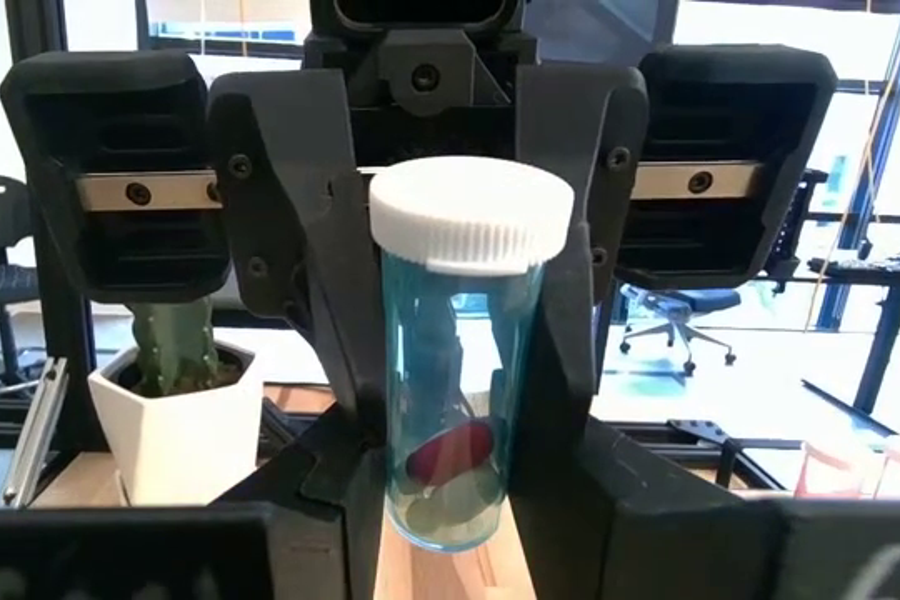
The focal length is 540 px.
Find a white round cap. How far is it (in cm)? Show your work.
Pixel: (469, 210)
Edge pixels: (370, 211), (569, 220)
Apparent size = √((569 - 370)² + (220 - 211)²) = 199 px
Physical size ≈ 2.7 cm
Distance = focal length × physical size / apparent size = 540 × 2.7 / 199 = 7.3 cm
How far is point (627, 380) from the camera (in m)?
2.88
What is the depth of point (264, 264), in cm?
13.3
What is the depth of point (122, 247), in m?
0.15
